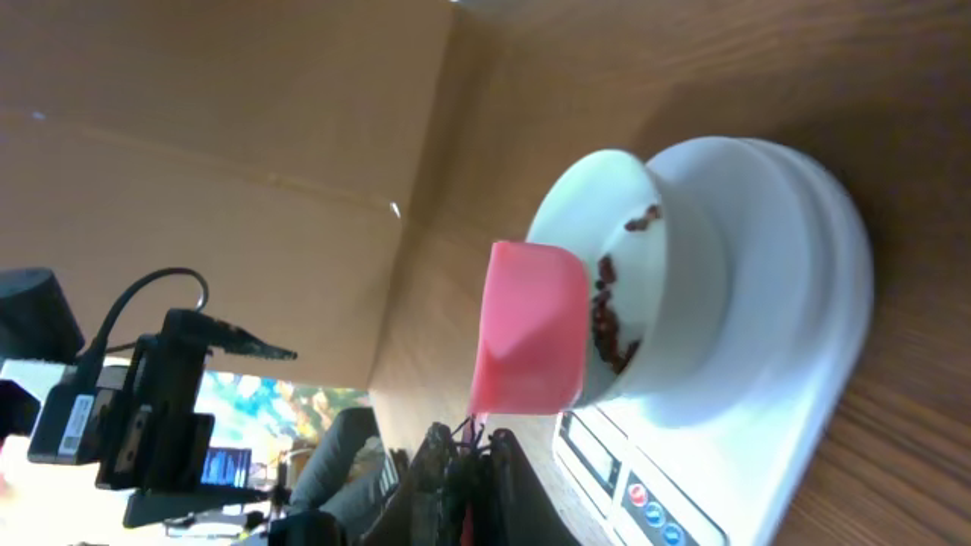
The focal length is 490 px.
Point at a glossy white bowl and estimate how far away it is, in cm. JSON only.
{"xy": [669, 298], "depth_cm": 17.7}
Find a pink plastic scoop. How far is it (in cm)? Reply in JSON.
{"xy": [534, 320], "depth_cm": 11.1}
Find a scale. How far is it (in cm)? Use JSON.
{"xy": [683, 457], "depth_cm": 22.9}
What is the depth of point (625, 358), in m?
0.245
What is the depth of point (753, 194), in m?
0.200
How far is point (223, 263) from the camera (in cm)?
92.8
